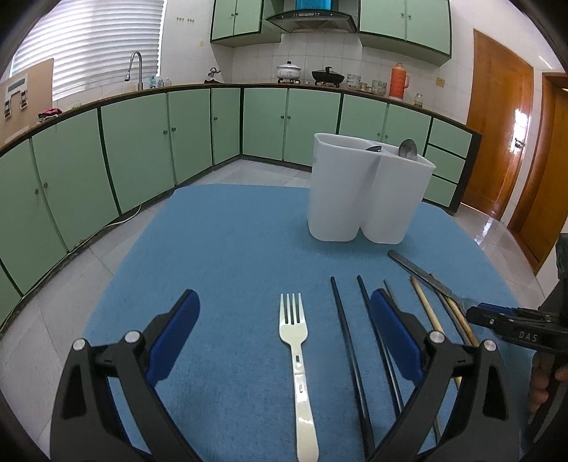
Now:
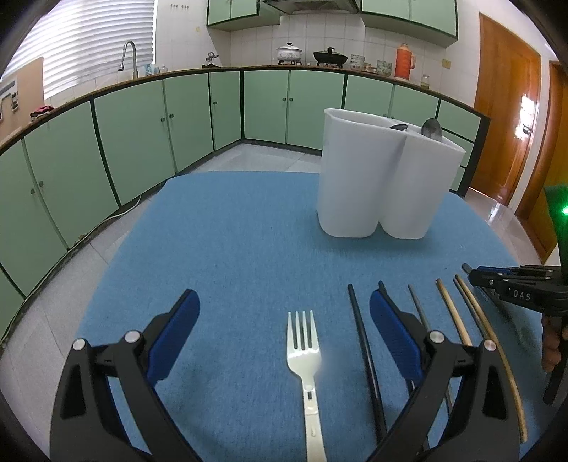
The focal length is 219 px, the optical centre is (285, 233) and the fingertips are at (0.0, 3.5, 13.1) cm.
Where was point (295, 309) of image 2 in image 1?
[286, 293]
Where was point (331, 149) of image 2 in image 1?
[318, 167]
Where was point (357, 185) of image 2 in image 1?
[338, 197]
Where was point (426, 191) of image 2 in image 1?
[400, 203]
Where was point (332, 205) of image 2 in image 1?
[320, 215]
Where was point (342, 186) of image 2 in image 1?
[326, 198]
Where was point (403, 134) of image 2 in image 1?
[377, 155]
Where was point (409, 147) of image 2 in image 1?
[383, 165]
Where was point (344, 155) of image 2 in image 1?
[328, 173]
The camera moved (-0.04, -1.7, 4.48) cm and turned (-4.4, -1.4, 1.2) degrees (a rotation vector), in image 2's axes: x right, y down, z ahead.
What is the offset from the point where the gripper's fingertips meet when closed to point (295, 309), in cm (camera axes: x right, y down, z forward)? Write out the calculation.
Match in image 1: (286, 293)
Lens distortion: small
Without the rotation = (286, 293) rotated by (4.4, 1.4, -1.2) degrees = (292, 275)
Parallax in y = 275 - 309 = -34 px
Pixels from centre = 275 - 233 = 42 px
Depth = (focal length * move down - pixels from centre * move ahead) / parallax = (219 * (-1.7) - 42 * 4.48) / (-34) = (-372.3 - 188.16) / (-34) = -560.46 / (-34) = 16.5 cm
Right of the camera: about 0.8 cm
Down from the camera: about 6.0 cm
From the fingertips = (right, down, depth) - fingertips = (0.8, 6.0, 16.5) - (0.0, 3.5, 13.1) = (0.8, 2.5, 3.4) cm
Between the fingers? no
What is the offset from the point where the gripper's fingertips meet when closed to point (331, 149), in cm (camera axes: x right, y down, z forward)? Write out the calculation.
Match in image 1: (318, 167)
Lens distortion: small
Without the rotation = (318, 167) rotated by (4.4, 1.4, -1.2) degrees = (323, 147)
Parallax in x = 323 - 331 = -8 px, too small to triangulate
Estimated depth: about 17.7 cm
Right of the camera: about 4.0 cm
Down from the camera: about -7.3 cm
From the fingertips = (right, down, depth) - fingertips = (4.0, -7.3, 17.7) - (0.0, 3.5, 13.1) = (4.0, -10.8, 4.6) cm
Between the fingers? no
